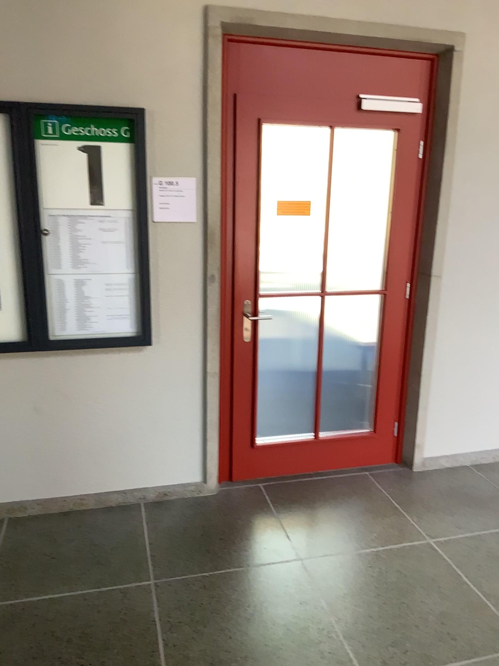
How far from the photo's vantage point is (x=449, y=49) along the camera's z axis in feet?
9.51

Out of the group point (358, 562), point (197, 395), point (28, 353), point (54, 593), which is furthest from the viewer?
point (197, 395)

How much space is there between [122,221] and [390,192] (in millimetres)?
1469

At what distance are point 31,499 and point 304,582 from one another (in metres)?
1.47

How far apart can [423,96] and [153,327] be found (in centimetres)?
192

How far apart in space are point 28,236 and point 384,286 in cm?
194

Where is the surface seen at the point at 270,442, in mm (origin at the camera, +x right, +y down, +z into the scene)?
(127, 676, 3215)

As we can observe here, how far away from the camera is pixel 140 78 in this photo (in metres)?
2.55

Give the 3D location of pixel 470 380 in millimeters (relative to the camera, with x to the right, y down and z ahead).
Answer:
(1351, 329, 3373)

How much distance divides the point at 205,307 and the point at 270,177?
2.47 ft

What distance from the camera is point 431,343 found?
3311mm

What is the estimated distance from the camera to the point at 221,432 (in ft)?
10.1

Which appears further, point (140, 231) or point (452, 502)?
point (452, 502)

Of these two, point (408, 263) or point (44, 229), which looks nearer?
point (44, 229)

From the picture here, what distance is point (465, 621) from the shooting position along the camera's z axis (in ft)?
7.25

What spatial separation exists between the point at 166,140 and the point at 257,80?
0.56 m

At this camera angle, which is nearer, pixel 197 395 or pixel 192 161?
pixel 192 161

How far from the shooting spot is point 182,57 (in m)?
2.58

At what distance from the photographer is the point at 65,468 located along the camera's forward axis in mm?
2896

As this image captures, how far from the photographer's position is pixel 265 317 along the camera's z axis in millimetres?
3031

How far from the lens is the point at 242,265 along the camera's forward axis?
293 centimetres

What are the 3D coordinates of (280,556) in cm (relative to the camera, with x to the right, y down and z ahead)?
(15, 107, 257)

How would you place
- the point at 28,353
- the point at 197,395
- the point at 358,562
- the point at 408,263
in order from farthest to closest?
the point at 408,263 → the point at 197,395 → the point at 28,353 → the point at 358,562
